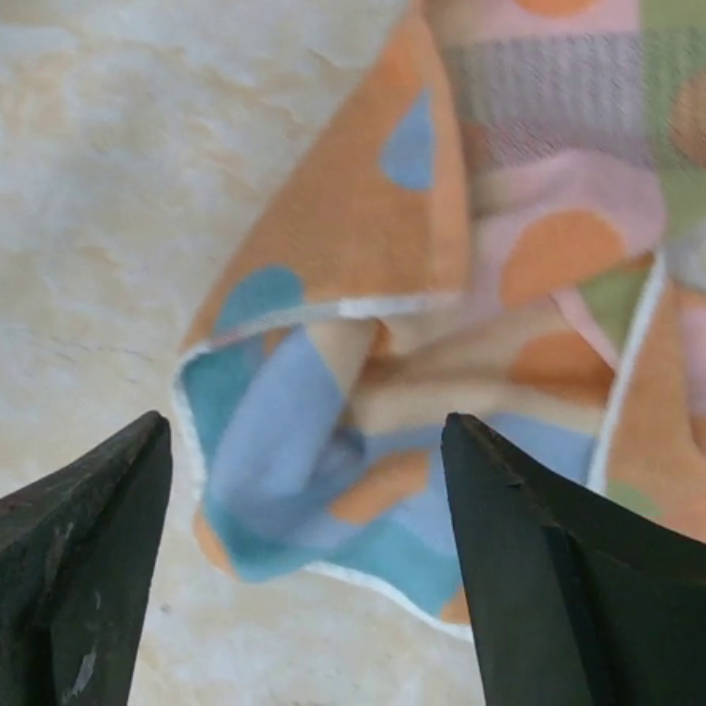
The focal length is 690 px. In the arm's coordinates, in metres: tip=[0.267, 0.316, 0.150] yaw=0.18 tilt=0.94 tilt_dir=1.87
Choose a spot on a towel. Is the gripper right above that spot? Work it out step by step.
Towel: at (444, 282)
Going straight down, the gripper lands at: (364, 403)
Gap right in the picture ~ 0.030 m
Gap up in the picture ~ 0.041 m
Picture right, in the arm's axes = (cos(yaw), sin(yaw)) = (cos(0.18), sin(0.18)) = (0.984, 0.179)
Picture up, in the arm's axes = (-sin(yaw), cos(yaw)) = (-0.179, 0.984)
Move = gap right * picture right + gap up * picture up = 0.030 * (0.984, 0.179) + 0.041 * (-0.179, 0.984) = (0.022, 0.046) m
New position = tip + move = (0.267, 0.316) + (0.022, 0.046) = (0.289, 0.362) m
Distance to move = sqrt(0.022**2 + 0.046**2) = 0.051 m
Lined up (within 0.02 m)? 0.051 >= 0.02, so no
